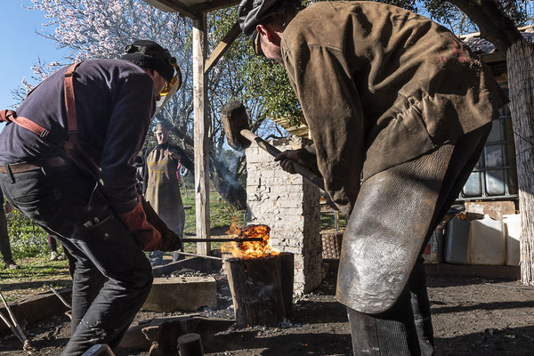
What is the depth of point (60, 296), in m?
4.223
